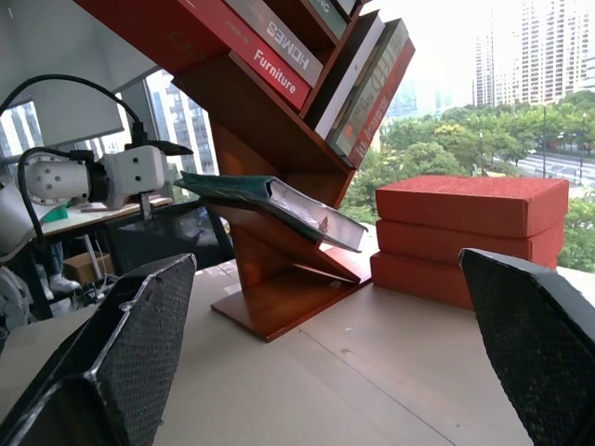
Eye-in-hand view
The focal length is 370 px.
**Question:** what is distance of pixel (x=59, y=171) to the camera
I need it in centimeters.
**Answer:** In this image, the depth of pixel (x=59, y=171) is roughly 37.4 cm.

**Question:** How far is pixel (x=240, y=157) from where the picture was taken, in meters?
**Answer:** Pixel (x=240, y=157) is at a depth of 0.599 m.

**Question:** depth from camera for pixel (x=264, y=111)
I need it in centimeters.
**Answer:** Relative to the camera, pixel (x=264, y=111) sits at a depth of 46.8 cm.

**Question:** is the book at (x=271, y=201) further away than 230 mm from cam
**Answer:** Yes.

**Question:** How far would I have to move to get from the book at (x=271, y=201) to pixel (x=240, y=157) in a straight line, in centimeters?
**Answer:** Between the book at (x=271, y=201) and pixel (x=240, y=157), the distance is 26.4 cm.

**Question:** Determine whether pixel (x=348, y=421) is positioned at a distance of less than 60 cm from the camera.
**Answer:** Yes.

